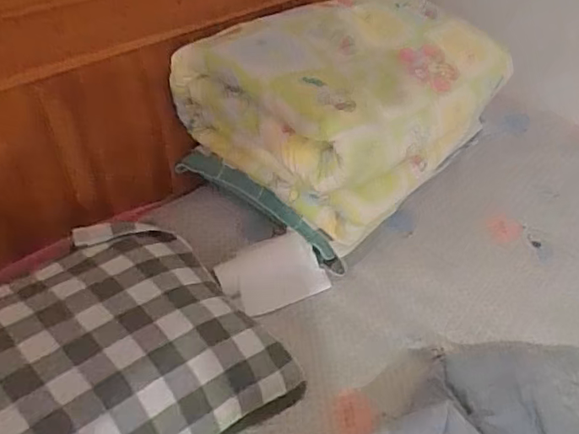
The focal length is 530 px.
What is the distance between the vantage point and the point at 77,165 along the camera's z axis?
3.779 feet

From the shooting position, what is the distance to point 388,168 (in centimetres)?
97.9

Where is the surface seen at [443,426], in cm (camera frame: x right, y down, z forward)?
(20.1, 26.9, 69.9)

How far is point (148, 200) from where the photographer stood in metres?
1.238

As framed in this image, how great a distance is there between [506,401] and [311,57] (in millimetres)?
682

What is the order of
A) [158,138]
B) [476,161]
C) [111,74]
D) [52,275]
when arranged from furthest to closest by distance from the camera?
[476,161] > [158,138] > [111,74] > [52,275]

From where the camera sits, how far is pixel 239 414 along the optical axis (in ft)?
2.700

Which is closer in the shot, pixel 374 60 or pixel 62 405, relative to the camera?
pixel 62 405

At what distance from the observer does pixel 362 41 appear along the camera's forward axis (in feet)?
3.661

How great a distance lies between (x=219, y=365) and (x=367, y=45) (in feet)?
2.321

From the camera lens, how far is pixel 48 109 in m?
1.056

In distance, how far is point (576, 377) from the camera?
854 millimetres

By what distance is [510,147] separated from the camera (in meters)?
1.383

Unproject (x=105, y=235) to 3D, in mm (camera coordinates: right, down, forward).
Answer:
(-311, 26, 995)

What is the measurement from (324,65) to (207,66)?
22.3cm

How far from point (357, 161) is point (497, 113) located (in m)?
0.937

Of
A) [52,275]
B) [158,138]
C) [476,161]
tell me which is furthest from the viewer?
[476,161]

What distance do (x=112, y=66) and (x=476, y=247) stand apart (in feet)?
2.695

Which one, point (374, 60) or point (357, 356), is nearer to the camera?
point (357, 356)

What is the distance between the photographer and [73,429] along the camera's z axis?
0.746 metres

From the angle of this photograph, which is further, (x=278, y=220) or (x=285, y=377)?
(x=278, y=220)

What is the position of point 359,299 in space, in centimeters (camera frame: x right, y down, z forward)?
(13.3, 15.0, 99.6)

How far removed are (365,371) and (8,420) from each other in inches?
18.96
